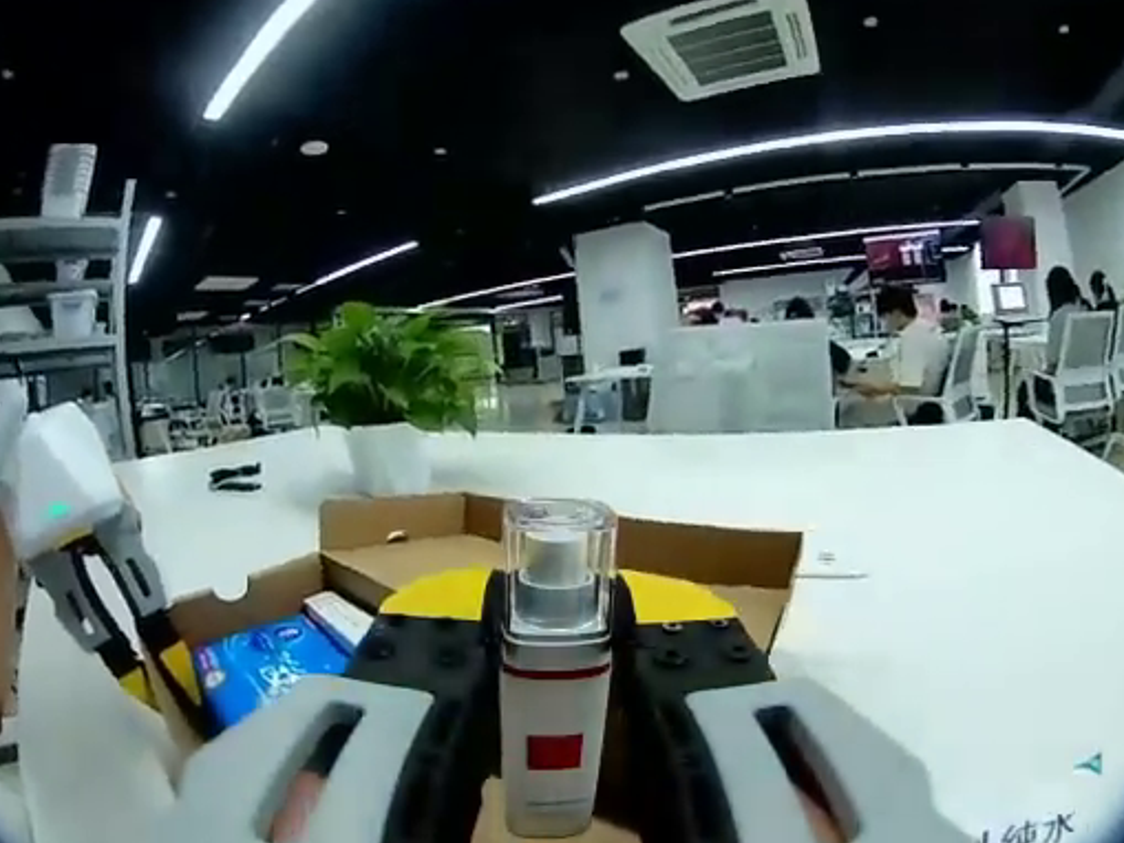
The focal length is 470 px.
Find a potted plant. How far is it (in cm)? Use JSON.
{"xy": [387, 378], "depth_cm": 70.9}
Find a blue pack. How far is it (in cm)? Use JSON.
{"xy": [246, 669], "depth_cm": 17.9}
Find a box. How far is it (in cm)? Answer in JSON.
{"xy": [383, 543], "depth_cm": 33.8}
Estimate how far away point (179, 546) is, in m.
0.477
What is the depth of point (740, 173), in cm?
381.7
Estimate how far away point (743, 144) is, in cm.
308.6
